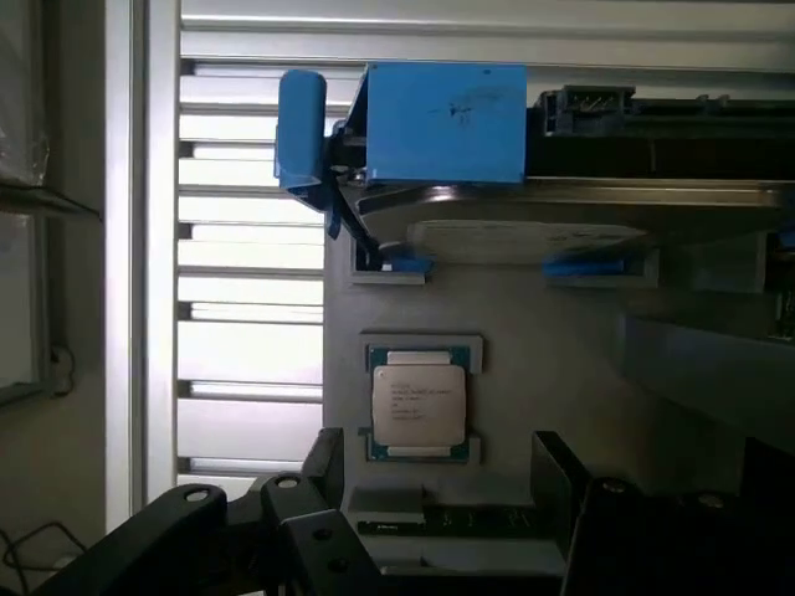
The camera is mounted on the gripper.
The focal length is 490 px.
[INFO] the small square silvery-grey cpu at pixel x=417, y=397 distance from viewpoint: 22 centimetres.
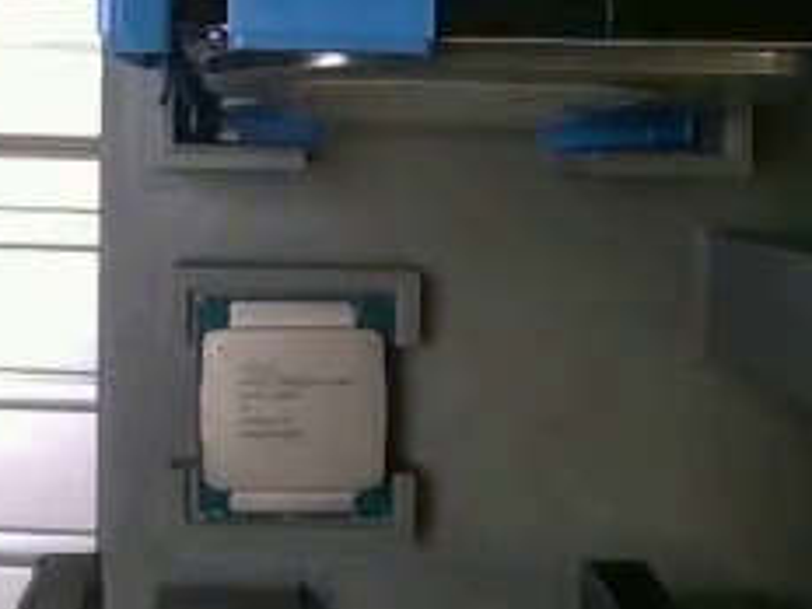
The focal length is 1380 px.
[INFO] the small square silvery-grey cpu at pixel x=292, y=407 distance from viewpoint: 32 centimetres.
